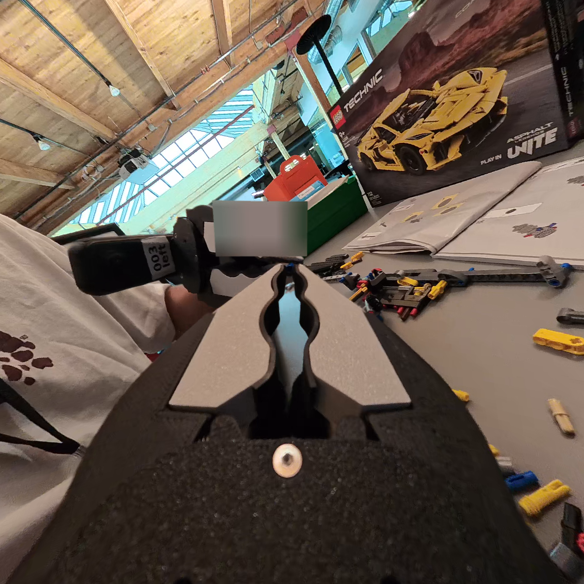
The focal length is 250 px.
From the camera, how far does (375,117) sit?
502 mm

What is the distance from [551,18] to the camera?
0.910ft

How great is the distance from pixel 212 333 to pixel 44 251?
1.256ft

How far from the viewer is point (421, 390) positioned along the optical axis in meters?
0.067

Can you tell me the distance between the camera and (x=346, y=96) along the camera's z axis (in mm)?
525

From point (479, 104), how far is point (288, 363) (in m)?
0.468

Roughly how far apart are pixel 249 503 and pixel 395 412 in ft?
0.129

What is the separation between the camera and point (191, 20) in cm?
340.2

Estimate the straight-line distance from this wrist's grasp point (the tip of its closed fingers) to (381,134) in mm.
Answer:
517

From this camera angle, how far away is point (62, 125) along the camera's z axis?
11.526ft

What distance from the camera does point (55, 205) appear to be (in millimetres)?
4416

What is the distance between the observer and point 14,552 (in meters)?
0.159

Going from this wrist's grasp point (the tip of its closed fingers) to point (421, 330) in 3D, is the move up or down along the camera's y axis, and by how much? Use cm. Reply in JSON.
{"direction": "down", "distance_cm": 5.0}

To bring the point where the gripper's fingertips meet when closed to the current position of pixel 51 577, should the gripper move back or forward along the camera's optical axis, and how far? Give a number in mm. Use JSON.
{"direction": "back", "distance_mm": 115}

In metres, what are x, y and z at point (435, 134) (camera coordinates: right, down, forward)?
(0.255, -0.280, 0.435)

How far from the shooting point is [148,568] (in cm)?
3.7

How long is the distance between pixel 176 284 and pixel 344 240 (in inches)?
15.21

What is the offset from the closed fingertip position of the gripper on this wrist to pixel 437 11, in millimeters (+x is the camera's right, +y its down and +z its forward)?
(201, -371, 185)

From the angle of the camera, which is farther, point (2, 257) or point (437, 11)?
point (437, 11)

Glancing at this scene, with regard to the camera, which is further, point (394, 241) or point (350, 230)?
point (350, 230)

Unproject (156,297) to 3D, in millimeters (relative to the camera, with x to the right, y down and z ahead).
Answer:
(-238, 10, 430)

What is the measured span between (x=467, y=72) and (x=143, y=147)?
576.5cm

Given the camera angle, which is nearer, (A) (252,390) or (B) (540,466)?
(A) (252,390)

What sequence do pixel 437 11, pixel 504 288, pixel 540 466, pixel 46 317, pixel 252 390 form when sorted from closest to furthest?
1. pixel 252 390
2. pixel 540 466
3. pixel 504 288
4. pixel 46 317
5. pixel 437 11

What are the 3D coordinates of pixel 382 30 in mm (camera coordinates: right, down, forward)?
(1694, -4878, 4572)

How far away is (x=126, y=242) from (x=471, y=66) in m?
0.499

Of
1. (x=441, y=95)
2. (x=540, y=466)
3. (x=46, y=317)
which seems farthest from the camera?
(x=441, y=95)
